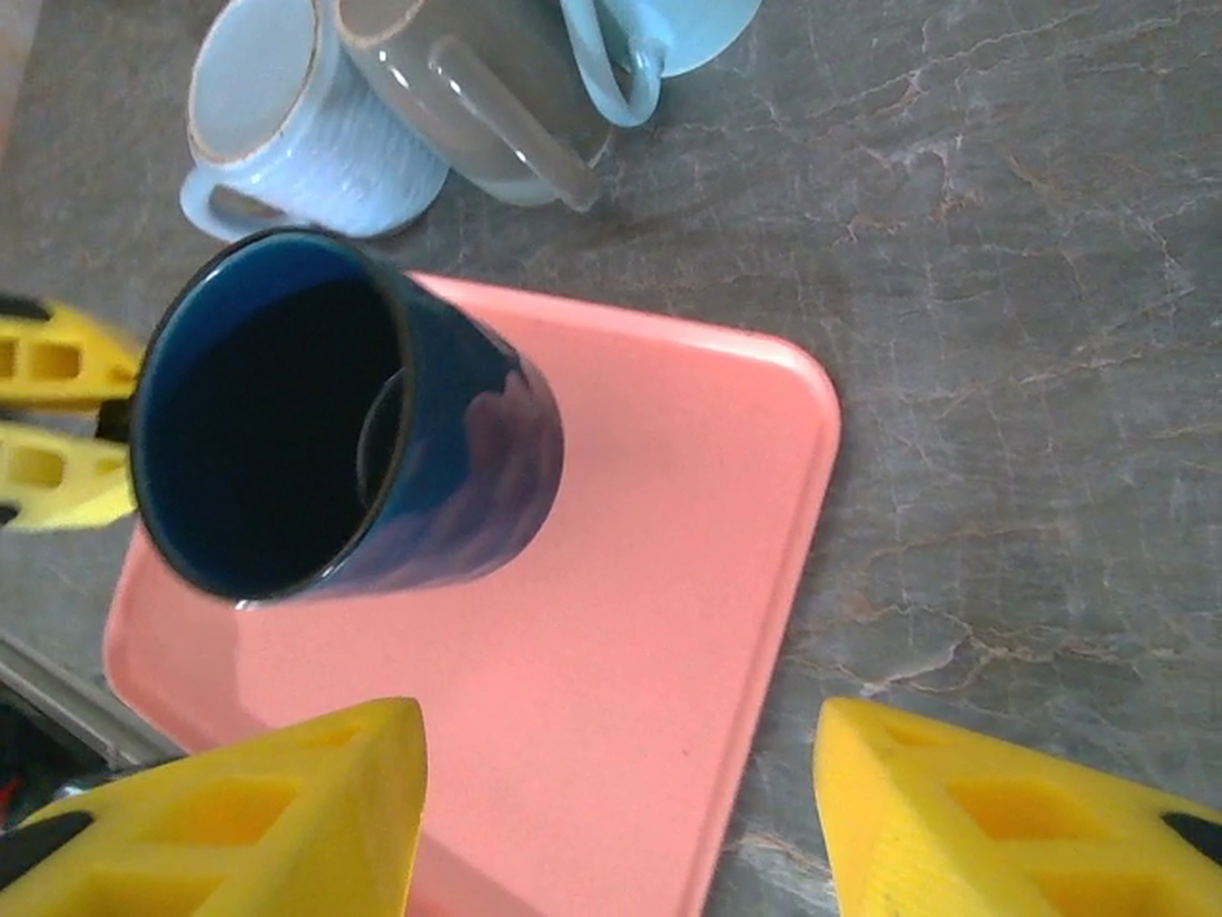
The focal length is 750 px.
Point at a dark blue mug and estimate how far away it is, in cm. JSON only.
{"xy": [340, 438], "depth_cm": 24.2}
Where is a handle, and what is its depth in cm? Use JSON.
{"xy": [478, 86], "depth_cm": 27.0}
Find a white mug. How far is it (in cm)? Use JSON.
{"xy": [291, 132], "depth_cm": 30.8}
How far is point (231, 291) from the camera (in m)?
0.194
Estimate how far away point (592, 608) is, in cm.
30.0
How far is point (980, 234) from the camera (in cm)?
25.5
